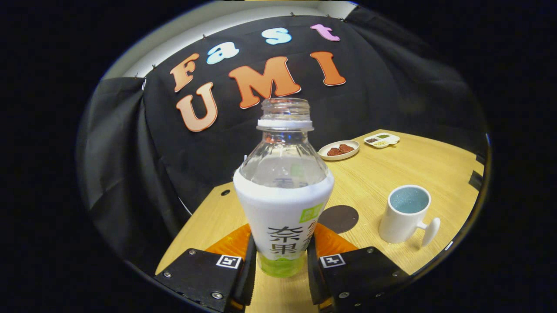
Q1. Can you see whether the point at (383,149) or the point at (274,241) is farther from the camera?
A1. The point at (383,149)

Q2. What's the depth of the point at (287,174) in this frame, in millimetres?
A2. 69 millimeters

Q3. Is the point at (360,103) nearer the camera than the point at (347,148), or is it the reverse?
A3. The point at (347,148)

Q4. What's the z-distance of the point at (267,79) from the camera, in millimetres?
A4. 629 millimeters

